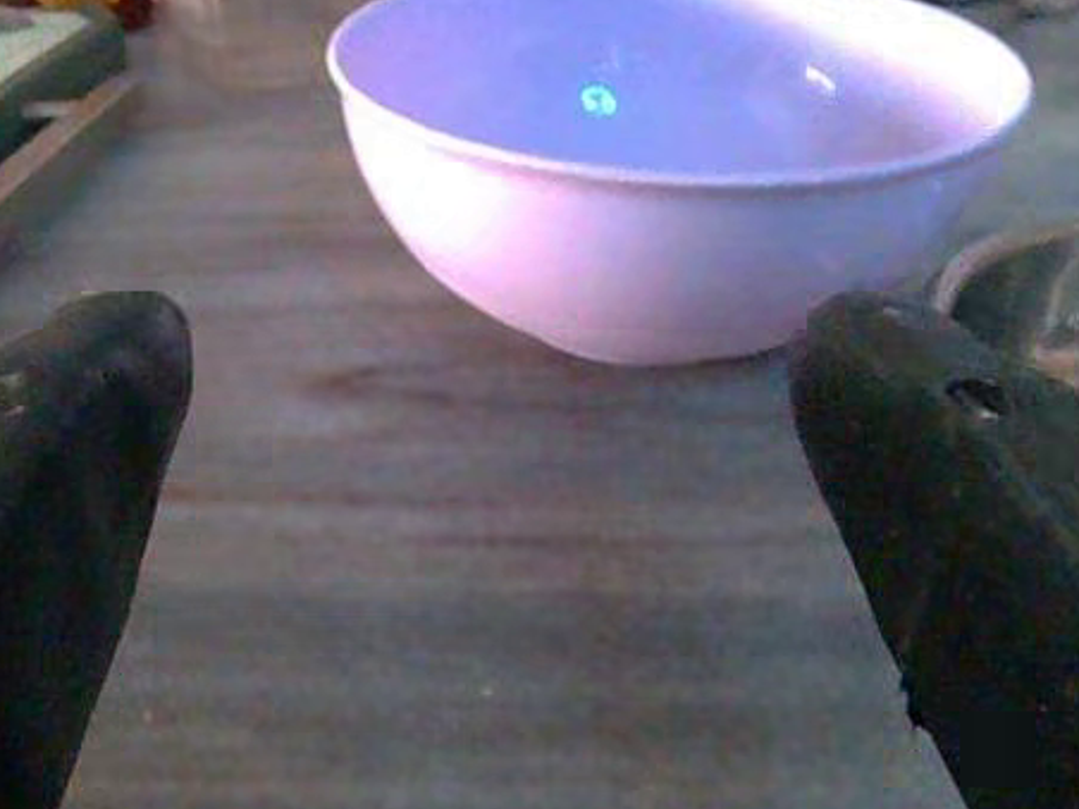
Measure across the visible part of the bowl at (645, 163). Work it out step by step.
Real size ≈ 11.0 cm
Endpoints: (356, 163), (994, 163)
Size in the image = 994 - 356 = 638 px
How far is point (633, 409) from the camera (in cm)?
19.4
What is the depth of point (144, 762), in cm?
13.5
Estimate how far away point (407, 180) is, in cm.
17.1
